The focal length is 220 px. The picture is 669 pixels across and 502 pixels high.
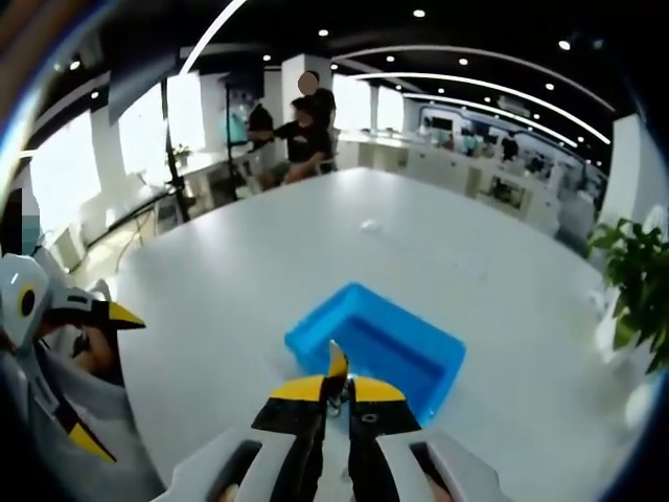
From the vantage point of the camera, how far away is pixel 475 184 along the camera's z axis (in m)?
2.226

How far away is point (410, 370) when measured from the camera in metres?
0.239

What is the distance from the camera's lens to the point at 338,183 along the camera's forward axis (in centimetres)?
81.8

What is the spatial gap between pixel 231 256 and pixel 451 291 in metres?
0.433

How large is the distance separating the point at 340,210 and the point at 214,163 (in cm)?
174.4

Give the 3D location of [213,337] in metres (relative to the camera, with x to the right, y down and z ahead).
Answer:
(-0.176, 0.101, 0.270)

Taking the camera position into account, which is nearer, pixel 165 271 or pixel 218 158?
pixel 165 271

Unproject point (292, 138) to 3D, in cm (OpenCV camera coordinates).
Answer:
(-41.2, -117.3, 175.2)

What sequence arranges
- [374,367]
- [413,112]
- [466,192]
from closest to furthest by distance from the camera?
[374,367] < [466,192] < [413,112]

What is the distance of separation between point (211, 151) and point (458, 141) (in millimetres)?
5001

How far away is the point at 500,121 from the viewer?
9.928ft

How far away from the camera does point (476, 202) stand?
746 mm

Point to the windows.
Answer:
[46,172]

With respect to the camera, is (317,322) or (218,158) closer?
(317,322)

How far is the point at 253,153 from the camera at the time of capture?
184.5 cm

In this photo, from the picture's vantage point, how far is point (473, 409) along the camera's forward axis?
187 millimetres

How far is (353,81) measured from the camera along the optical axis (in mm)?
3543

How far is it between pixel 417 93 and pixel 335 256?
19.875 ft
